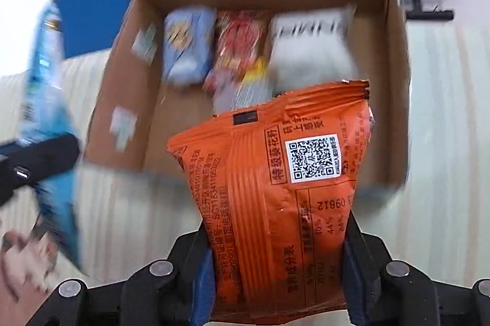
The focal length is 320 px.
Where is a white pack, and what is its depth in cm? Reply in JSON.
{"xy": [311, 42], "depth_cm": 32.6}
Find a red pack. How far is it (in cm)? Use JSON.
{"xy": [237, 42], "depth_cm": 38.6}
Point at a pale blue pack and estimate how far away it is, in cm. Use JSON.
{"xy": [186, 44], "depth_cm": 38.8}
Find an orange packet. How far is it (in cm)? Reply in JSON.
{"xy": [276, 190], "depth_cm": 9.1}
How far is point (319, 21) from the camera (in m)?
0.34
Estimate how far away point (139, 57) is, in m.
0.40
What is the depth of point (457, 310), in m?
0.06
